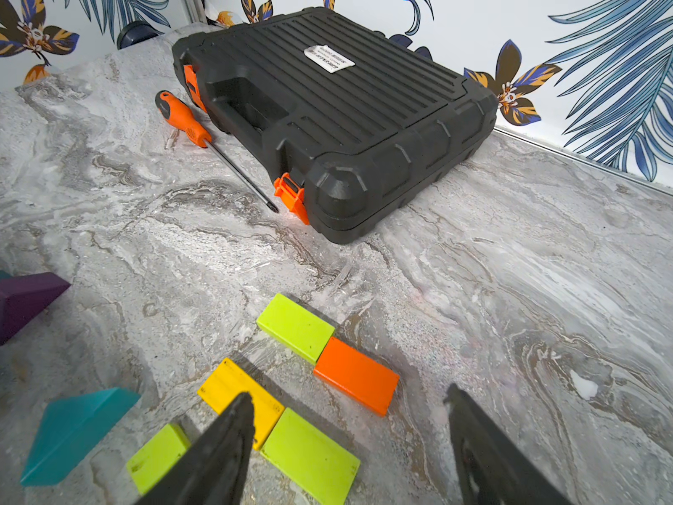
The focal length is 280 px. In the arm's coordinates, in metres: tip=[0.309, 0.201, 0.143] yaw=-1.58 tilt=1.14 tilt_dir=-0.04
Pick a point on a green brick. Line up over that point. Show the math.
Green brick: at (311, 454)
Where the gripper would land: (341, 448)
Error right in the image: about -0.020 m
Error up in the image: about -0.003 m
Image right, in the arm's axes = (cos(yaw), sin(yaw)) = (cos(-1.58), sin(-1.58)) = (-0.009, -1.000)
Image up, in the arm's axes = (-sin(yaw), cos(yaw)) = (1.000, -0.009)
Move = error right * image right + error up * image up = -0.020 * (-0.009, -1.000) + (-0.003) * (1.000, -0.009) = (-0.003, 0.020) m
Goal = tip + move = (0.309, 0.201) + (-0.003, 0.020) = (0.306, 0.221) m
Length of the move = sqrt((-0.003)^2 + 0.020^2) = 0.02022 m
Lined up before moving (within 0.02 m)? 0.02022 >= 0.02, so no
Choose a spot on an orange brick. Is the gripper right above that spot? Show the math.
Orange brick: at (356, 380)
Where the gripper would land: (341, 448)
Error right in the image: about 0.009 m
Error up in the image: about 0.040 m
Image right, in the arm's axes = (cos(yaw), sin(yaw)) = (cos(-1.58), sin(-1.58)) = (-0.009, -1.000)
Image up, in the arm's axes = (-sin(yaw), cos(yaw)) = (1.000, -0.009)
Move = error right * image right + error up * image up = 0.009 * (-0.009, -1.000) + 0.040 * (1.000, -0.009) = (0.040, -0.009) m
Goal = tip + move = (0.309, 0.201) + (0.040, -0.009) = (0.349, 0.192) m
Length of the move = sqrt(0.040^2 + (-0.009)^2) = 0.041 m
Lined up (within 0.02 m)? 0.041 >= 0.02, so no
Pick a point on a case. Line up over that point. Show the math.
Case: at (334, 114)
Where the gripper would land: (341, 448)
Error right in the image: about -0.021 m
Error up in the image: about 0.275 m
Image right, in the arm's axes = (cos(yaw), sin(yaw)) = (cos(-1.58), sin(-1.58)) = (-0.009, -1.000)
Image up, in the arm's axes = (-sin(yaw), cos(yaw)) = (1.000, -0.009)
Move = error right * image right + error up * image up = -0.021 * (-0.009, -1.000) + 0.275 * (1.000, -0.009) = (0.275, 0.019) m
Goal = tip + move = (0.309, 0.201) + (0.275, 0.019) = (0.584, 0.220) m
Length of the move = sqrt(0.275^2 + 0.019^2) = 0.276 m
Lined up before moving (within 0.02 m)? 0.276 >= 0.02, so no
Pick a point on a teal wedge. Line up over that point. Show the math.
Teal wedge: at (75, 432)
Where the gripper would land: (341, 448)
Error right in the image: about -0.167 m
Error up in the image: about 0.003 m
Image right, in the arm's axes = (cos(yaw), sin(yaw)) = (cos(-1.58), sin(-1.58)) = (-0.009, -1.000)
Image up, in the arm's axes = (-sin(yaw), cos(yaw)) = (1.000, -0.009)
Move = error right * image right + error up * image up = -0.167 * (-0.009, -1.000) + 0.003 * (1.000, -0.009) = (0.005, 0.167) m
Goal = tip + move = (0.309, 0.201) + (0.005, 0.167) = (0.314, 0.368) m
Length of the move = sqrt(0.005^2 + 0.167^2) = 0.167 m
Lined up before moving (within 0.02 m)? 0.167 >= 0.02, so no
